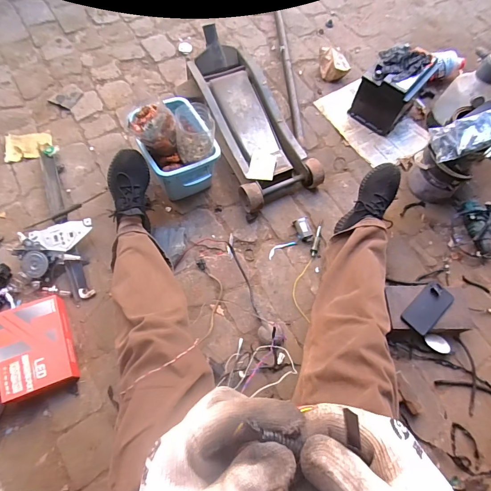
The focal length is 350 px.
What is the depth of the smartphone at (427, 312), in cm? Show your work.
Opposite edges: (444, 288), (410, 328)
Real size parallel to the image plane ~ 13.6 cm
Apparent size = sqrt((444 - 410)**2 + (328 - 288)**2) = 52 px
Distance from the camera = focal length * real size / apparent size = 350 * 13.6 / 52 = 91.5 cm
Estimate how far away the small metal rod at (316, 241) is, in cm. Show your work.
Opposite edges: (320, 225), (312, 257)
Real size parallel to the image plane ~ 9.8 cm
Apparent size = sqrt((320 - 312)**2 + (257 - 225)**2) = 33 px
Distance from the camera = focal length * real size / apparent size = 350 * 9.8 / 33 = 103.9 cm
